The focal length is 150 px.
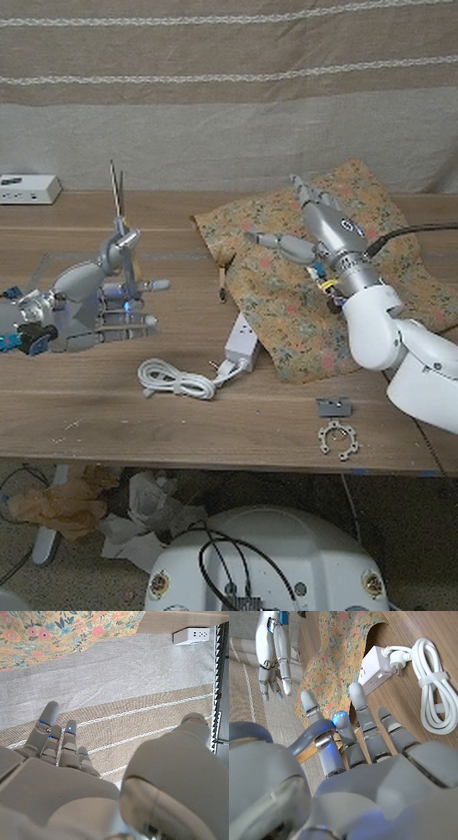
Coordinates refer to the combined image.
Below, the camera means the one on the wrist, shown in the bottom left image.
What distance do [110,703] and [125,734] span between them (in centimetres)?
14.2

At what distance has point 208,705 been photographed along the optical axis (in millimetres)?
898

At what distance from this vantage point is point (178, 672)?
0.763 meters

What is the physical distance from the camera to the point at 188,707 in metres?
0.824

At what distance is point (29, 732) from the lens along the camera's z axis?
0.472 m

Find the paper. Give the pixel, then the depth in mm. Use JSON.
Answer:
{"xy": [11, 631], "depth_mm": 190}

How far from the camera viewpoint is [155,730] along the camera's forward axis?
29.14 inches

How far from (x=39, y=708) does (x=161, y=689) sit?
0.525 m

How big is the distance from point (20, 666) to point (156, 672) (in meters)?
0.547

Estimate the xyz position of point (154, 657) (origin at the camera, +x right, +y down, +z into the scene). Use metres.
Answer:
(0.163, -0.264, 0.681)

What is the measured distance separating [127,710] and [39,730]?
21.18 inches

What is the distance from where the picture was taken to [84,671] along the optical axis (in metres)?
0.536

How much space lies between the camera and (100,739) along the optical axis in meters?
0.604

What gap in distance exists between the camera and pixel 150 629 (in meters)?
0.604

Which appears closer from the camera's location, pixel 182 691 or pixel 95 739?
pixel 95 739

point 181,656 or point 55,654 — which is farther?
point 181,656

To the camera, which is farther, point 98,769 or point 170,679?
point 170,679

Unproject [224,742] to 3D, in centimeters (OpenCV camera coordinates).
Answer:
(127.4, 19.1, 195.0)
